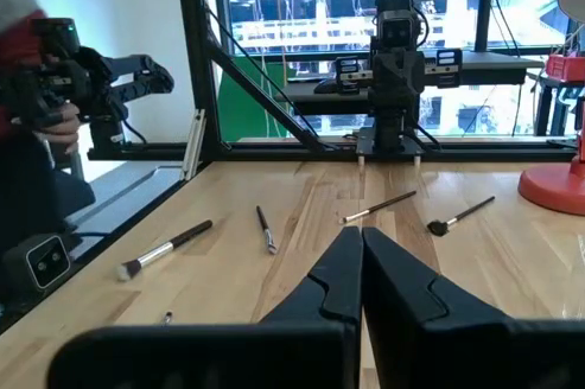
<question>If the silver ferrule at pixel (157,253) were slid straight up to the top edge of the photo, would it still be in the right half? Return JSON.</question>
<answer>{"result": "no"}</answer>
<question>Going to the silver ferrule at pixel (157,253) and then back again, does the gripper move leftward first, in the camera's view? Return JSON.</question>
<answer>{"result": "yes"}</answer>
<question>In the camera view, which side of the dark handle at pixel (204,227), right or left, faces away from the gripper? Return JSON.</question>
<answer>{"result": "left"}</answer>
